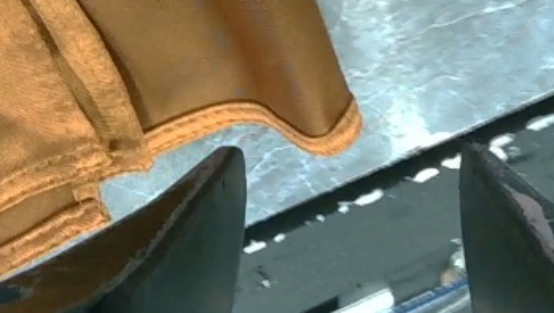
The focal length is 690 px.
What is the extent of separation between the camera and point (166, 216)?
10.7 centimetres

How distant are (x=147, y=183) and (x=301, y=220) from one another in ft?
0.175

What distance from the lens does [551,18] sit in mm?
210

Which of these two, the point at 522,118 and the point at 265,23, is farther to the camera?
the point at 522,118

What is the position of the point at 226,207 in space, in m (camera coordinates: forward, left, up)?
(0.127, 0.008, -0.009)

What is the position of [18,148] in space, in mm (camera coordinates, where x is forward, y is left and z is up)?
(185, 65, 3)

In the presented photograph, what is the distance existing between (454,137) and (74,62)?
4.85 inches

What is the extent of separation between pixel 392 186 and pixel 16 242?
11.6 centimetres

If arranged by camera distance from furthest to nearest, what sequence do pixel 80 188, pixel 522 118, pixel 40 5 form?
pixel 522 118, pixel 80 188, pixel 40 5

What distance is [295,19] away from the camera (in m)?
0.181

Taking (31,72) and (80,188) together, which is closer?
(31,72)

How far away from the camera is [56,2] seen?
6.60 inches

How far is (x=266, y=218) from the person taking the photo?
0.231 metres

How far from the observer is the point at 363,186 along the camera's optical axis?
232 millimetres

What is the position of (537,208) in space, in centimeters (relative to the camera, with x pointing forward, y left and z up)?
(10.3, -4.0, -0.8)

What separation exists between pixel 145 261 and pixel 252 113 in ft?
0.363

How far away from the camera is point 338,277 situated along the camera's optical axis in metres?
0.253

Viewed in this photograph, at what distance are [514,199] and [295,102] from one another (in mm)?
94

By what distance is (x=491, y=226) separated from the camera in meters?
0.108

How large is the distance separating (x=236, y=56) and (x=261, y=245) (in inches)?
2.97

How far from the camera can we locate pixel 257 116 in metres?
0.199

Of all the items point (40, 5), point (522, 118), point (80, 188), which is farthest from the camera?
point (522, 118)
